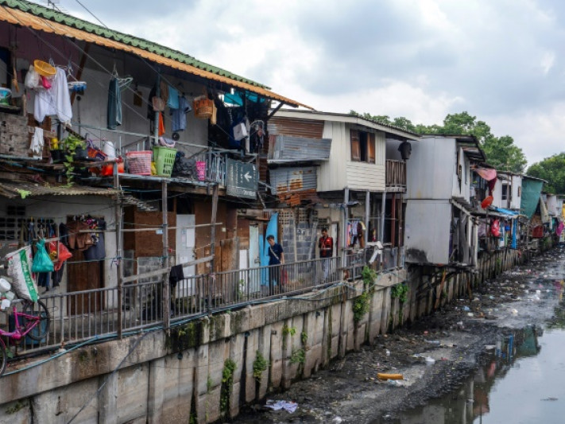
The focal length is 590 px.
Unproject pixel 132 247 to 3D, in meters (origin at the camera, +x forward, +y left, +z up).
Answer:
(14.71, 3.77, -0.88)

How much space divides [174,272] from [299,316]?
18.4 feet

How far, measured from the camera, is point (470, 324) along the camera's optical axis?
2656 centimetres

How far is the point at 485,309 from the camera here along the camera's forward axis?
30.3 m

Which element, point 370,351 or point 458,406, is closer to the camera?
point 458,406

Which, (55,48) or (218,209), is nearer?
(55,48)

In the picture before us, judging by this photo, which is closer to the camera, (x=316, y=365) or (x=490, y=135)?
(x=316, y=365)

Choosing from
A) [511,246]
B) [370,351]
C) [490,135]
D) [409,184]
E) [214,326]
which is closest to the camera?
[214,326]

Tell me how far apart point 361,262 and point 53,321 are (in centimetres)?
1354

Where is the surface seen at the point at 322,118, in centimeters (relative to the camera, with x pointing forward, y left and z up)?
(2205, -146, 347)

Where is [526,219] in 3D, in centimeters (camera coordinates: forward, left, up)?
(5395, -2160, -63)

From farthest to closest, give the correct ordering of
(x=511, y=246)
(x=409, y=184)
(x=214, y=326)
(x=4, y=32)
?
1. (x=511, y=246)
2. (x=409, y=184)
3. (x=214, y=326)
4. (x=4, y=32)

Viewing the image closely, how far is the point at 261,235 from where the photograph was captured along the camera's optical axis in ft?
68.4

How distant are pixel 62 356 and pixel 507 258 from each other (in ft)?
144

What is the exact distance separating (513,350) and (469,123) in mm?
49506

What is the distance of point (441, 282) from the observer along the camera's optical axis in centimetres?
2691

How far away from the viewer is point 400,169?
26140 mm

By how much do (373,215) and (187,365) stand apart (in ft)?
50.1

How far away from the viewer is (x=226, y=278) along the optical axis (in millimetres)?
14517

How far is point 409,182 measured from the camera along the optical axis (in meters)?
26.8

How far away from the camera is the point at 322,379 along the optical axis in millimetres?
17467

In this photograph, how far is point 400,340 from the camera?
74.4 ft

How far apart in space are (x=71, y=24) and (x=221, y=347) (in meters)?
7.85
